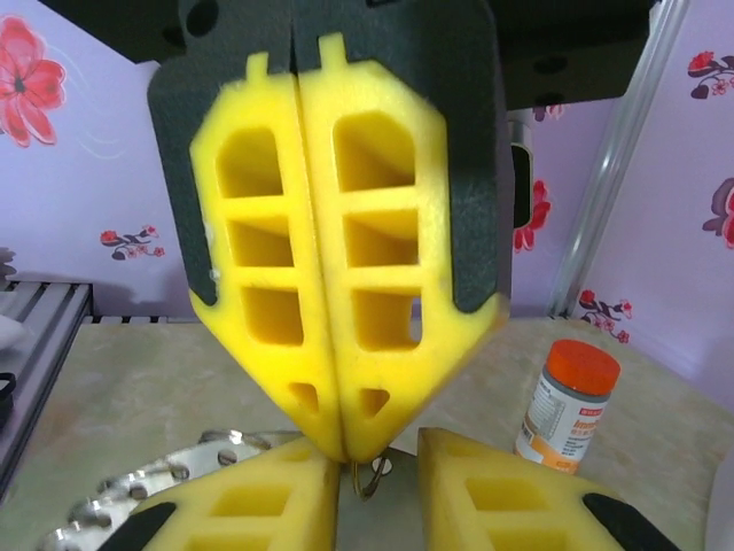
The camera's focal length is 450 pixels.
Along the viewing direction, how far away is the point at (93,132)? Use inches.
18.7 inches
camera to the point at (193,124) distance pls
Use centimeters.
6.4 centimeters
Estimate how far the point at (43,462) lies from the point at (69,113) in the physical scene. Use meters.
0.350 meters
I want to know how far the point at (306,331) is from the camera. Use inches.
2.6 inches
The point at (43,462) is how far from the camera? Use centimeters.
29.7 centimeters
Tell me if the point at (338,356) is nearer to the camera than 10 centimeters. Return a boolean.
True
